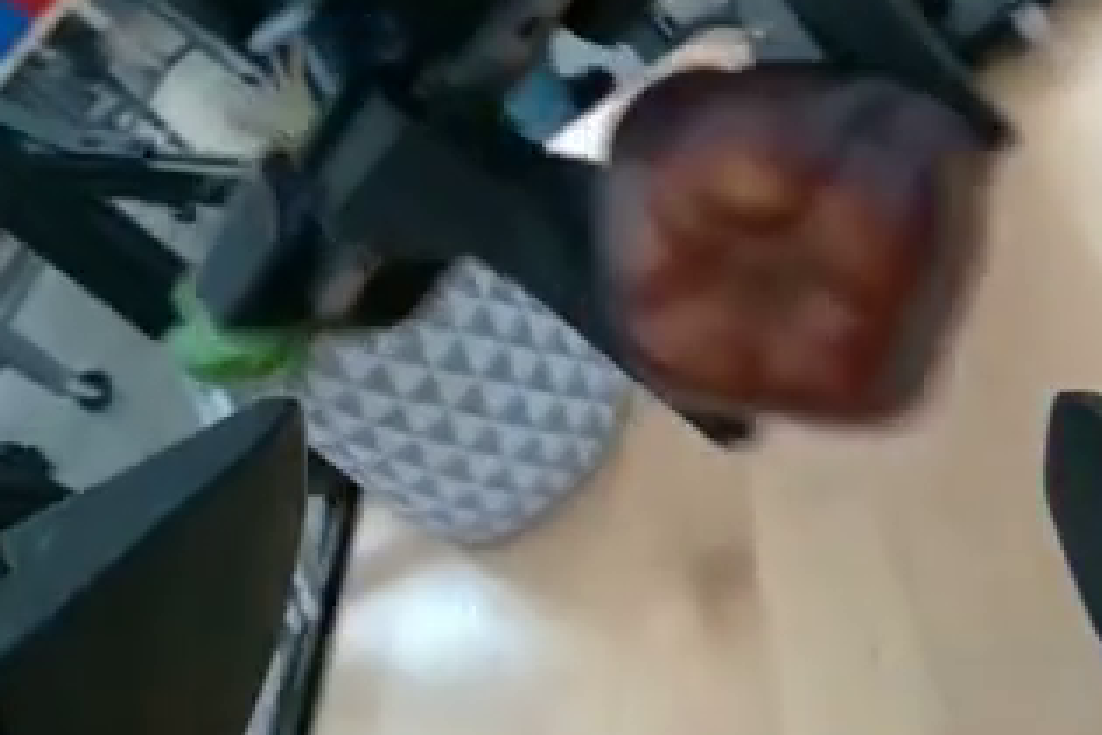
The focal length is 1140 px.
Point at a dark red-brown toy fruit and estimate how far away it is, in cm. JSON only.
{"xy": [802, 180], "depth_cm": 15.6}
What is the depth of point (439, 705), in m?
0.451
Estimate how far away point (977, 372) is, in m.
0.374
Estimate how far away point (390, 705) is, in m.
0.473
